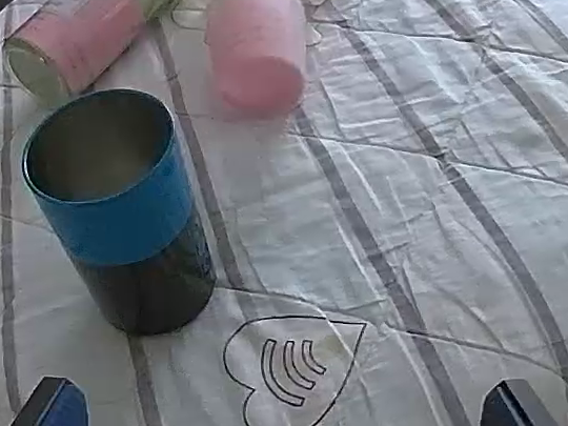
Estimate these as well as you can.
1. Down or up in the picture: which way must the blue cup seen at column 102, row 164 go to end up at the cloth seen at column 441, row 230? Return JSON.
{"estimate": "down"}
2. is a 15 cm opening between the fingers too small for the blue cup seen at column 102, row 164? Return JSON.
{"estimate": false}
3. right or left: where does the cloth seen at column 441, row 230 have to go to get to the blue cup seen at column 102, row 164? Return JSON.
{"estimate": "left"}
